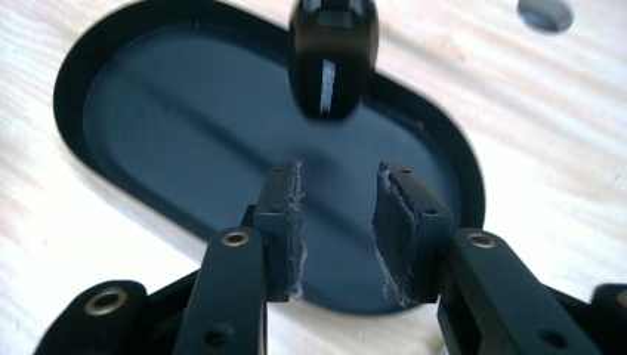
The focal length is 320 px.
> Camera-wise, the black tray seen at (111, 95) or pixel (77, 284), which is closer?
Pixel (77, 284)
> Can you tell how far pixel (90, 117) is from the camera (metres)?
0.237m
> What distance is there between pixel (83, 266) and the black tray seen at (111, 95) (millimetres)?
126mm
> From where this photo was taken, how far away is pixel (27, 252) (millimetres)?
206mm
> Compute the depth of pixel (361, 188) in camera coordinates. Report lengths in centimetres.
22.5cm
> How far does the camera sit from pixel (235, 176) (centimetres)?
22.5cm
